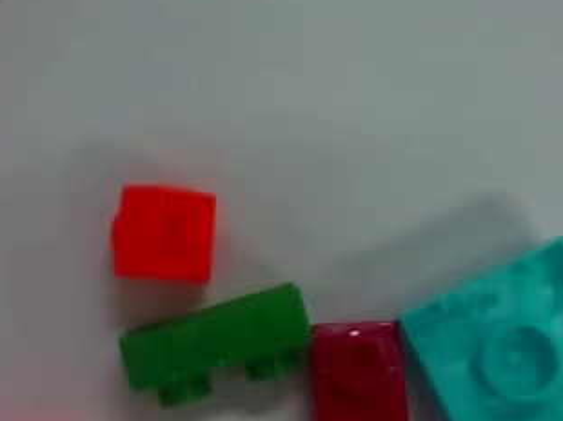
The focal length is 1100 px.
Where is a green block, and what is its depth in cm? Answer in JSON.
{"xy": [213, 340], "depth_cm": 18.3}
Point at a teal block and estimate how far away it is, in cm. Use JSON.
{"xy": [522, 360], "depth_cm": 18.7}
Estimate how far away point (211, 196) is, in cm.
19.3
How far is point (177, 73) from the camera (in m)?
0.204
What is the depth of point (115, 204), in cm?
20.0
